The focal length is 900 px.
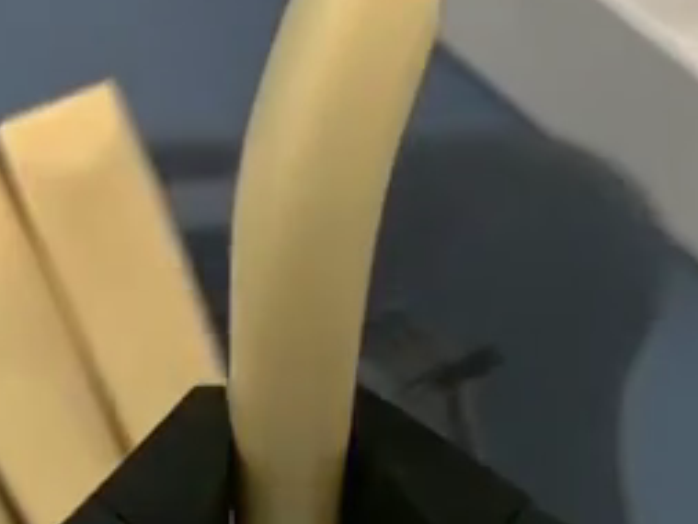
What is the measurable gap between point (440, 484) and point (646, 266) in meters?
0.17

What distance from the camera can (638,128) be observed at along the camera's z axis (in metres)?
0.21

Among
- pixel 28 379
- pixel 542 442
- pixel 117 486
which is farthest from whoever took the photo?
pixel 542 442

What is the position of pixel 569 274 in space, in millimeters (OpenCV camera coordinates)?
(53, 3, 231)

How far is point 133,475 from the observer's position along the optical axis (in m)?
0.08

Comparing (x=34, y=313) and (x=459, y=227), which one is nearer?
(x=34, y=313)

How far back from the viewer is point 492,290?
0.742 feet

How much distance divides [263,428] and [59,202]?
1.90 inches

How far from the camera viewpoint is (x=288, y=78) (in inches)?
3.10

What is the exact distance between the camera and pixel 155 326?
116mm

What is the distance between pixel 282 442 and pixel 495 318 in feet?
0.48

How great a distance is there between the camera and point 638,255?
0.775 ft

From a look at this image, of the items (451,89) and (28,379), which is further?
(451,89)

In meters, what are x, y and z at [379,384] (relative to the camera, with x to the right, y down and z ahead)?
(0.006, 0.029, 0.213)

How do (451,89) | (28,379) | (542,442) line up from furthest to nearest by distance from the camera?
(451,89) → (542,442) → (28,379)

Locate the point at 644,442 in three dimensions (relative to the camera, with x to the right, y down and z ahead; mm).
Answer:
(67, 42, 223)

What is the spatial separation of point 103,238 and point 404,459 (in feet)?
0.17

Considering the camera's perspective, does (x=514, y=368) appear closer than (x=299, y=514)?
No

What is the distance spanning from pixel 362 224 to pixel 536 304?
154 mm

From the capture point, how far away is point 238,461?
8.7 cm

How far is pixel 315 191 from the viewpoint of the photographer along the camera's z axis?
0.255 feet

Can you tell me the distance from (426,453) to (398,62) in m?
0.04

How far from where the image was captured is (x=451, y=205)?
0.23 metres
